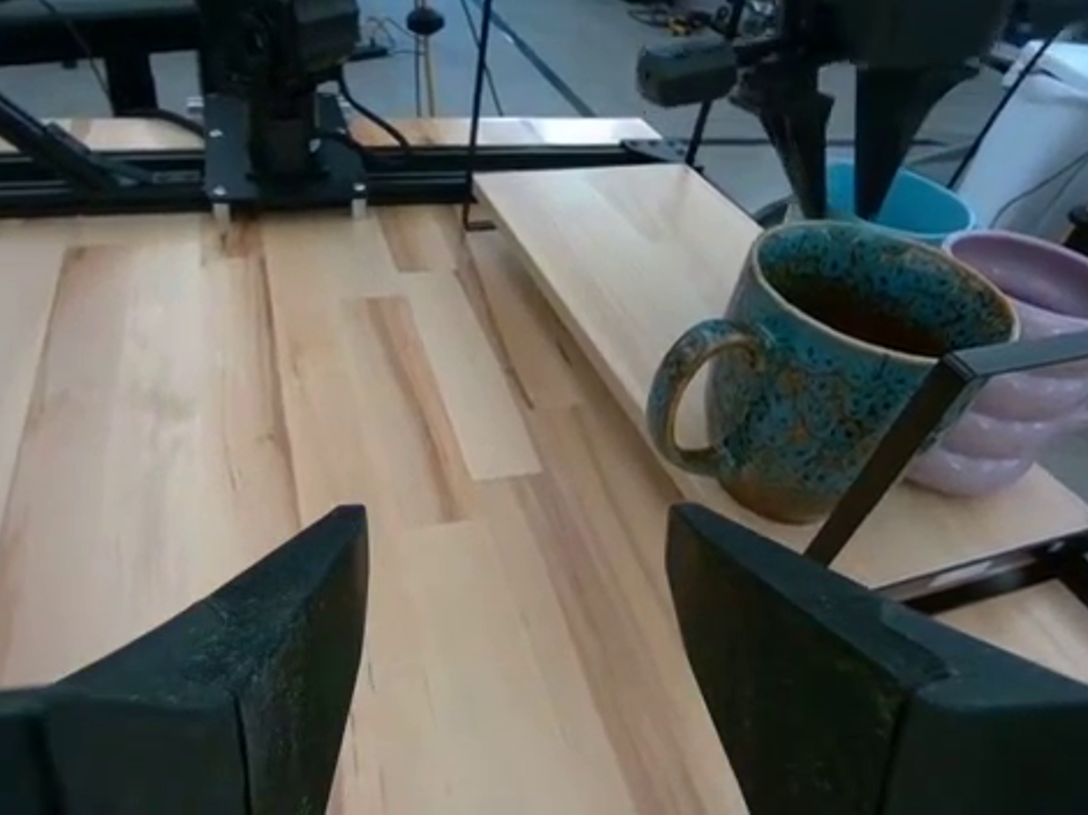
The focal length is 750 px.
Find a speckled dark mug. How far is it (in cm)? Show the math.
Location: (855, 304)
Opposite edges: (692, 472), (930, 245)
Apparent size = sqrt((930 - 692)**2 + (472 - 245)**2) = 329 px
True size ~ 14.2 cm
Distance = focal length * true size / apparent size = 750 * 14.2 / 329 = 32.4 cm
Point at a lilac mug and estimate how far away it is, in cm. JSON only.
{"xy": [1070, 295], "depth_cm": 33.7}
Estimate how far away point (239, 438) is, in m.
0.414
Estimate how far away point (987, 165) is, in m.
2.342
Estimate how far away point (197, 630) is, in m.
0.067
